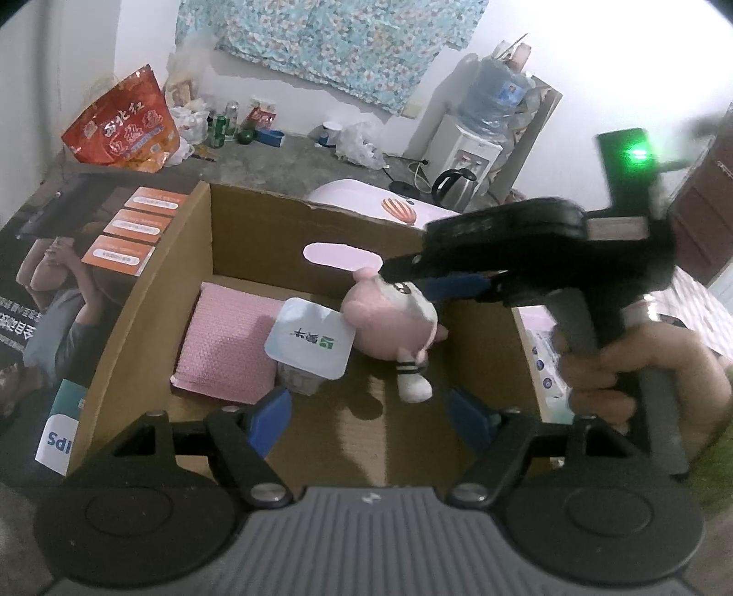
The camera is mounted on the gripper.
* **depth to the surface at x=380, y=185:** 151.0 centimetres
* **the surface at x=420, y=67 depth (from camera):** 131.8 centimetres
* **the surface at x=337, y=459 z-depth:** 26.1 centimetres
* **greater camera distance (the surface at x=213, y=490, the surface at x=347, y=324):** the surface at x=347, y=324
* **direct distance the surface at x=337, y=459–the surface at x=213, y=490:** 22.1 centimetres
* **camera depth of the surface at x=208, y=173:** 118.6 centimetres
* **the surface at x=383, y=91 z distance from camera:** 141.6 centimetres
